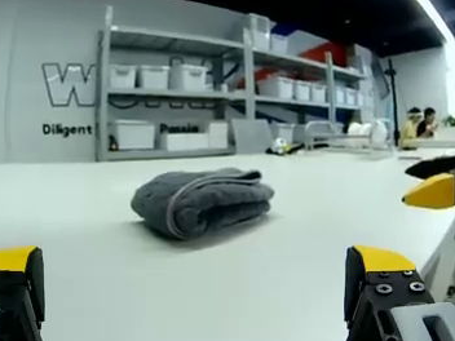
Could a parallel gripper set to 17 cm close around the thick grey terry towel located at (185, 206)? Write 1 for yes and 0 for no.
1
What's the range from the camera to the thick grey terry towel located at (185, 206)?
30.4 cm
